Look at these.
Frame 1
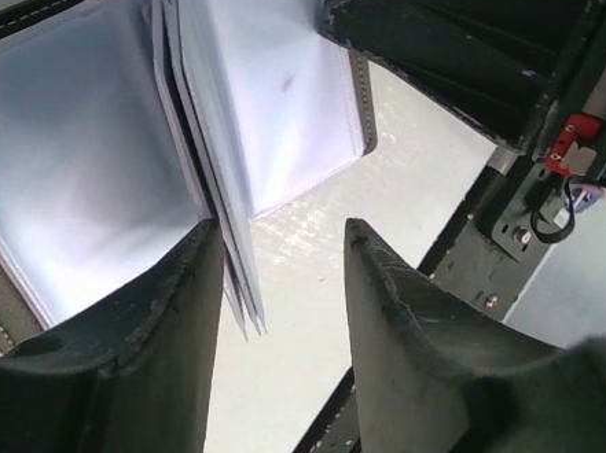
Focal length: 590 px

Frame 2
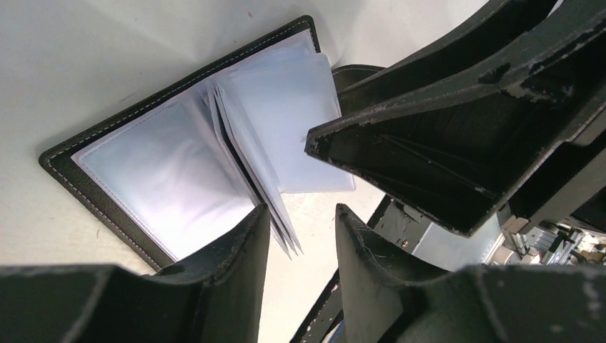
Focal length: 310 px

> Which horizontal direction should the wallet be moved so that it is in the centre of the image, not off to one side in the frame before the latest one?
right
